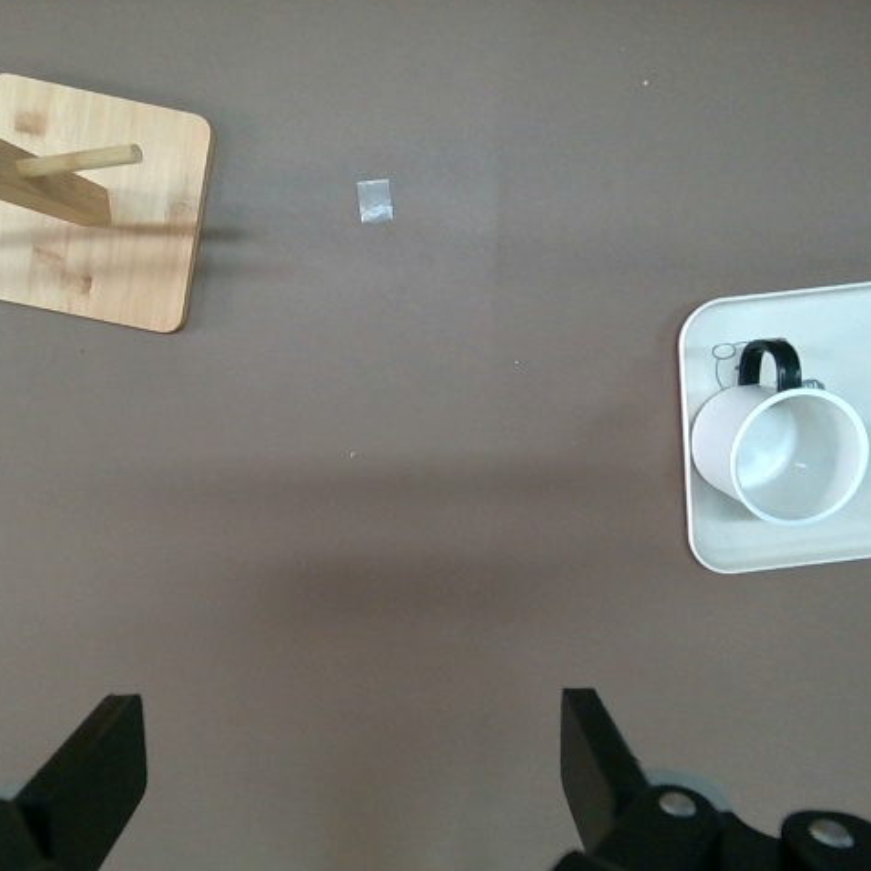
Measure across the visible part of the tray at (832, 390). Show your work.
True size ≈ 22.0 cm
Opposite edges: (821, 289), (851, 559)
Apparent size = √((851 − 821)² + (559 − 289)²) = 272 px
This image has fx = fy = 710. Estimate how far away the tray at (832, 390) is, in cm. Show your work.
Distance = focal length × true size / apparent size = 710 × 22.0 / 272 = 57.4 cm
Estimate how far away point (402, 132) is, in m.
0.518
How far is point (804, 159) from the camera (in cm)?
52.4
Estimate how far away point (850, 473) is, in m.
0.484
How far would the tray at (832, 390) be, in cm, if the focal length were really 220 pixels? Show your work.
Distance = focal length × true size / apparent size = 220 × 22.0 / 272 = 17.8 cm
